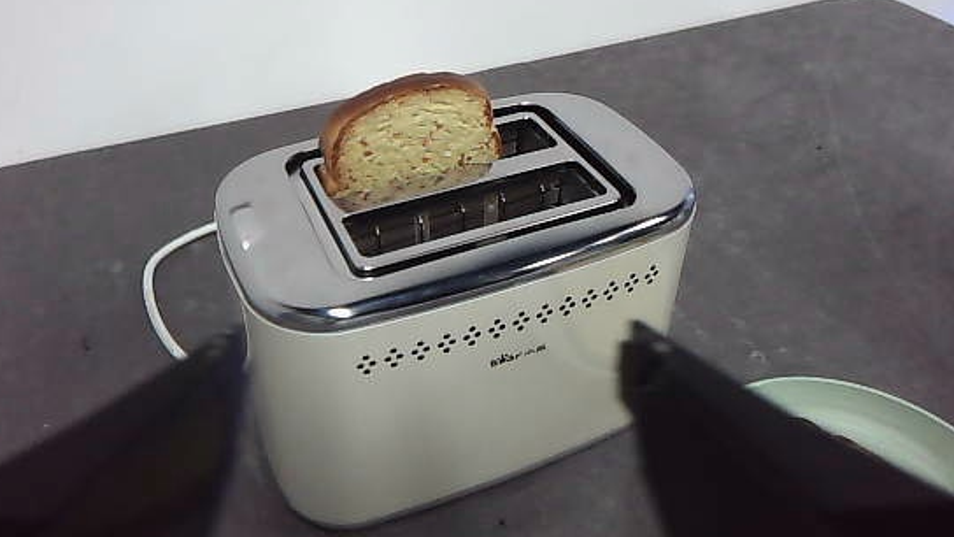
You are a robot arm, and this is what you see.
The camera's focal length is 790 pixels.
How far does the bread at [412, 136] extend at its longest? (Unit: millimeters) approximately 99 millimeters
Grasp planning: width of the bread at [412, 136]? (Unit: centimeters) approximately 6.1 centimeters
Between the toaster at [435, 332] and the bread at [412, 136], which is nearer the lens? the toaster
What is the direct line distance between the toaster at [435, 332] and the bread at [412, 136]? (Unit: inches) approximately 4.6 inches
